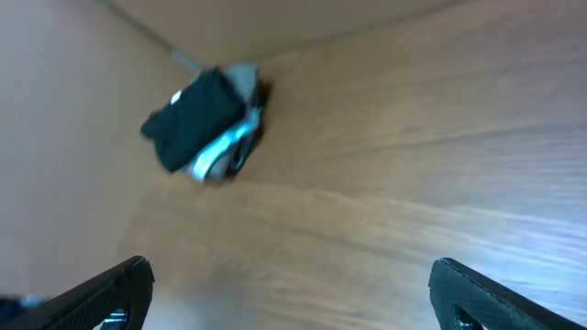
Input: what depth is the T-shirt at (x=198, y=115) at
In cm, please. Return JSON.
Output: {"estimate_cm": 64.7}
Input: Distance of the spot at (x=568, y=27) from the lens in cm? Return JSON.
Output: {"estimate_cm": 39.4}
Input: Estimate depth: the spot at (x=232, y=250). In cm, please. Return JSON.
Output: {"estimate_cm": 60.0}
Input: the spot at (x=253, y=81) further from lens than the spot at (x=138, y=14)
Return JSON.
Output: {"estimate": false}
